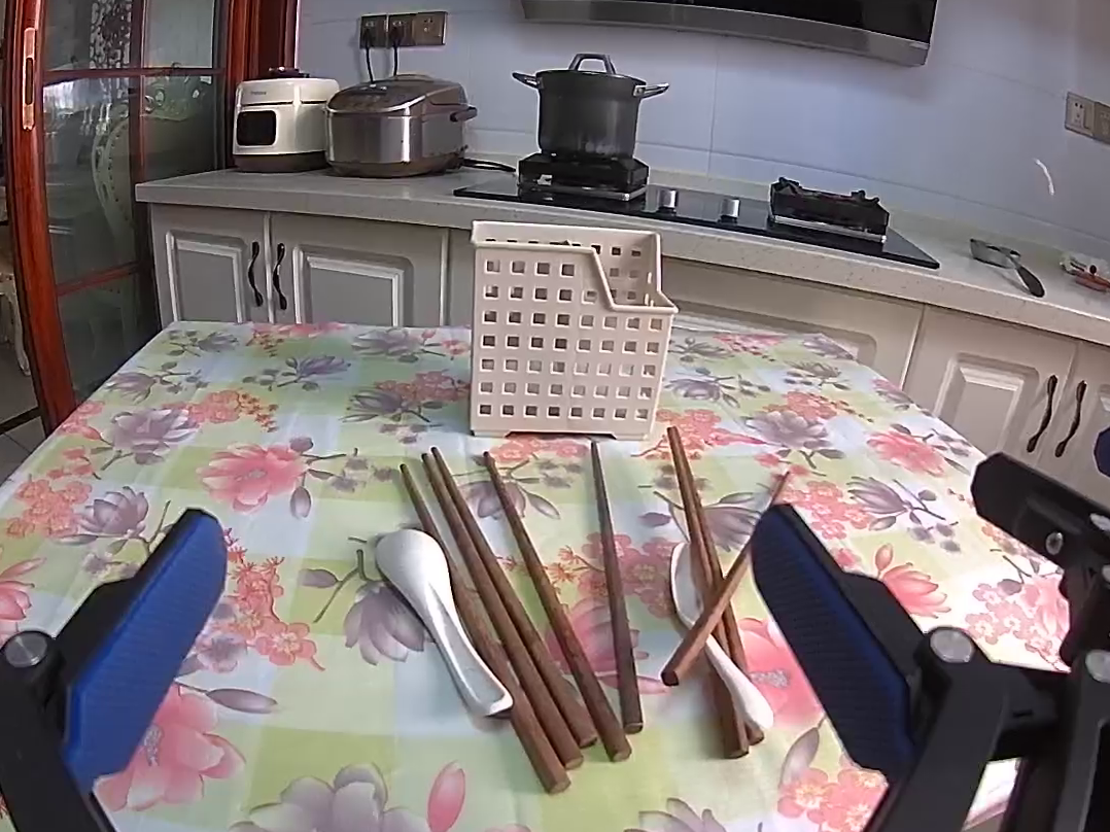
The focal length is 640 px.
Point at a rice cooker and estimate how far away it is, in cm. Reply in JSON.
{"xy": [283, 106], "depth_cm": 132.0}
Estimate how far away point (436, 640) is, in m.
0.281
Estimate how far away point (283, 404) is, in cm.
50.8
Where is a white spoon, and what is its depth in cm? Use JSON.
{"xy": [409, 557], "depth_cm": 31.7}
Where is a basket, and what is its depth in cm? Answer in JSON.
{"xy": [575, 315], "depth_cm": 44.1}
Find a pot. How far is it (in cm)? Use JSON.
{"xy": [586, 111], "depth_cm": 107.5}
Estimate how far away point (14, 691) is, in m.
0.054
